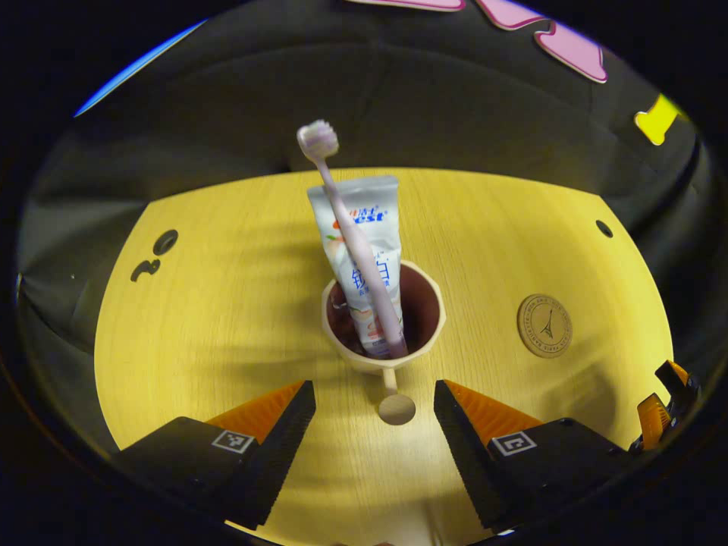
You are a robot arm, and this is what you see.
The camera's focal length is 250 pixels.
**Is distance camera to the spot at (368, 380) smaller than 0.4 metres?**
yes

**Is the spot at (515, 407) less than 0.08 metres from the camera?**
no

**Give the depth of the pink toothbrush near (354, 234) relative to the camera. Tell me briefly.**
The camera is 0.125 metres from the pink toothbrush near (354, 234).

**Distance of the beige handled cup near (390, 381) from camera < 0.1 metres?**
no

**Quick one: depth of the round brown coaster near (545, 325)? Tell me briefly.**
0.225 metres from the camera.

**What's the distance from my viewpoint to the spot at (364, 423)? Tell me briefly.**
Estimated at 0.184 metres.

